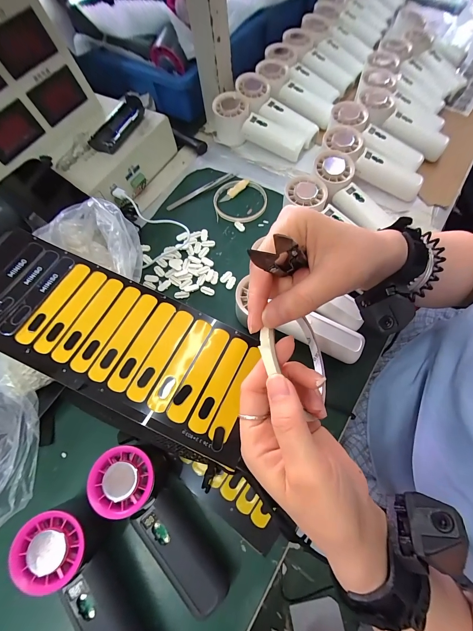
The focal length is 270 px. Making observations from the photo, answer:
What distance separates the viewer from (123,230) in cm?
31.1

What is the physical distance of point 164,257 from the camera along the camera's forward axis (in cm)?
40.1

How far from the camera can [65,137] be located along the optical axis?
442 mm

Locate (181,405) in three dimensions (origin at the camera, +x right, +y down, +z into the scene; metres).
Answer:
(-0.046, 0.080, 0.230)

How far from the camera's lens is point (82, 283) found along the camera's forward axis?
28.1 centimetres

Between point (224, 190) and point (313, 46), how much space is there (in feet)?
1.18

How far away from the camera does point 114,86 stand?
1.885 feet

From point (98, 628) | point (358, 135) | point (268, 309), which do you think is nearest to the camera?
point (268, 309)

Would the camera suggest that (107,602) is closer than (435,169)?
Yes

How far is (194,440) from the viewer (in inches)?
8.70

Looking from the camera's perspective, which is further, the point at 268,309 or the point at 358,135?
the point at 358,135

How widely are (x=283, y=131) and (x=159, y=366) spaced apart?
433 mm

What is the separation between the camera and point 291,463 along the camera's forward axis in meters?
0.13

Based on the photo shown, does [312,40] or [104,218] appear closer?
[104,218]

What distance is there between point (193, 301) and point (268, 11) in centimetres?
64.9

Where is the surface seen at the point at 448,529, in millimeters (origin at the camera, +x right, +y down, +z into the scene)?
(124, 125, 141)

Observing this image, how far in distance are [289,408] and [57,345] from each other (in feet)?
0.72

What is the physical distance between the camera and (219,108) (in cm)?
46.0

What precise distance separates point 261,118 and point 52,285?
40.9 centimetres

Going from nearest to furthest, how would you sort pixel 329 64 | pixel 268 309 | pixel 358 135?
1. pixel 268 309
2. pixel 358 135
3. pixel 329 64

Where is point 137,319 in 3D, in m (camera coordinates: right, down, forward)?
(-0.093, 0.007, 0.265)

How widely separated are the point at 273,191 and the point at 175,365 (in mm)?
332

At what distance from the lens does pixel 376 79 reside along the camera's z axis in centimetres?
47.1
